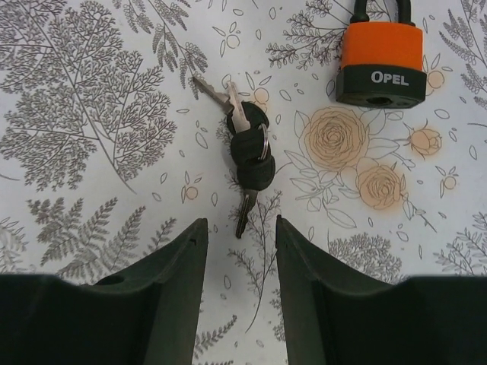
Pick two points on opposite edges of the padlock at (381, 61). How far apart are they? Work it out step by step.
Physical size ≈ 4.5 cm
Edges: (381, 21), (381, 107)
Size in the image = 107 − 21 = 86 px
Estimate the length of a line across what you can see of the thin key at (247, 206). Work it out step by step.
Physical size ≈ 2.7 cm
Edges: (242, 234), (251, 190)
Size in the image = √((251 − 242)² + (234 − 190)²) = 45 px
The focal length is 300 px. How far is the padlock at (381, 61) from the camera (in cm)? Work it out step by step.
Depth = focal length × physical size / size in the image = 300 × 4.5 / 86 = 15.7 cm
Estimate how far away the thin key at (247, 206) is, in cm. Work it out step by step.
Depth = focal length × physical size / size in the image = 300 × 2.7 / 45 = 18.0 cm
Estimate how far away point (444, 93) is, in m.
0.181
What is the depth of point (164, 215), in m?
0.181
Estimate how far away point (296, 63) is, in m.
0.179
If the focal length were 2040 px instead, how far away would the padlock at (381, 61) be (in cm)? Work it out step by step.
Depth = focal length × physical size / size in the image = 2040 × 4.5 / 86 = 106.7 cm
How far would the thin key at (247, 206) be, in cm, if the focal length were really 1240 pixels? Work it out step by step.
Depth = focal length × physical size / size in the image = 1240 × 2.7 / 45 = 74.4 cm
